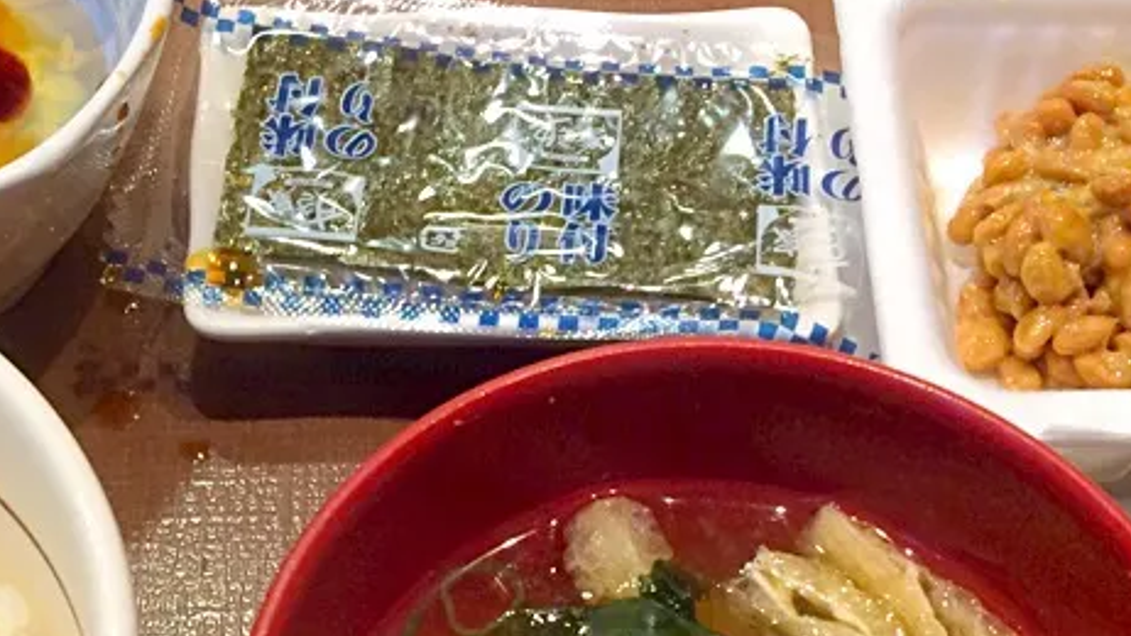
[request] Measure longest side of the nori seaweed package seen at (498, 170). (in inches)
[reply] 4.0 in.
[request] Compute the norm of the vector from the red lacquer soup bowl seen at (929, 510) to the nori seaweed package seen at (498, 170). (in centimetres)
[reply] 9.6 cm.
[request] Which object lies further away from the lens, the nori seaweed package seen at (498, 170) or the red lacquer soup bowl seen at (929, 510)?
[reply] The nori seaweed package.
